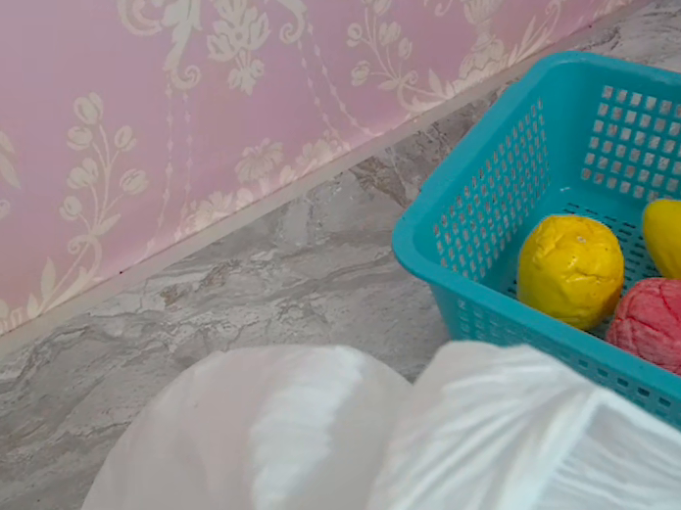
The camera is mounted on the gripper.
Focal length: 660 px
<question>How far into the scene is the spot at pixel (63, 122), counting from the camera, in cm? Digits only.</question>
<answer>49.2</answer>
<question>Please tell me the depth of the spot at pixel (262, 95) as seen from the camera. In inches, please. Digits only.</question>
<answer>23.2</answer>
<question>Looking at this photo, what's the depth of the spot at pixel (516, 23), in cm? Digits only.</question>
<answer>74.8</answer>
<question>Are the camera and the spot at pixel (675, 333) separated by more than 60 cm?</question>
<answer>no</answer>
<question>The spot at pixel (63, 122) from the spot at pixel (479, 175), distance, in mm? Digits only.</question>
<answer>319</answer>
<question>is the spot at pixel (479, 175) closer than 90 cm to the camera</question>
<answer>yes</answer>
